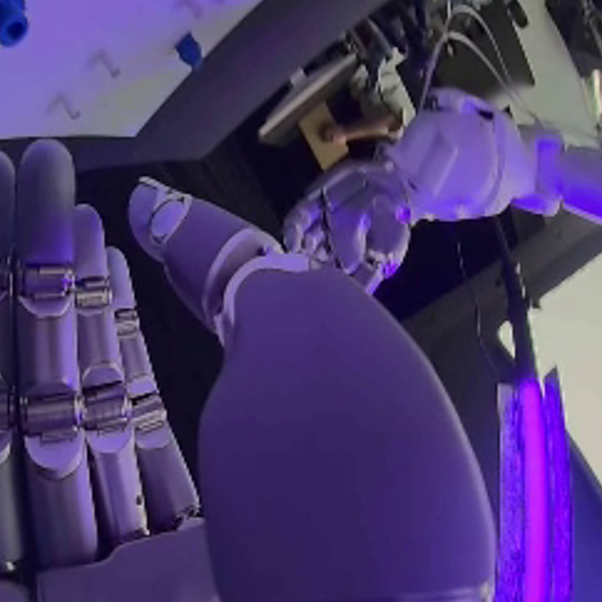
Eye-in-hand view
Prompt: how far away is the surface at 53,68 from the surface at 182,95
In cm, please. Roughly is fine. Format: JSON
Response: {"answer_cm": 24}

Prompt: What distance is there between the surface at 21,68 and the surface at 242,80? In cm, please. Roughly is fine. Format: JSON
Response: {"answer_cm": 40}

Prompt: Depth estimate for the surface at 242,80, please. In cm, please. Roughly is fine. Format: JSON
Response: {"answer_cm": 50}

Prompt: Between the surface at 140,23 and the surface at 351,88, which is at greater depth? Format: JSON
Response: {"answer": "surface at 351,88"}

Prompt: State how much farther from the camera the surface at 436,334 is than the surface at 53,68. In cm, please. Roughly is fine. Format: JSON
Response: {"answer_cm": 262}

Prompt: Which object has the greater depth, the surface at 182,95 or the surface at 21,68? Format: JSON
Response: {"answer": "surface at 182,95"}

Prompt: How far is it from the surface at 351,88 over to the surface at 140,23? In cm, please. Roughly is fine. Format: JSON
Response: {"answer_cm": 188}

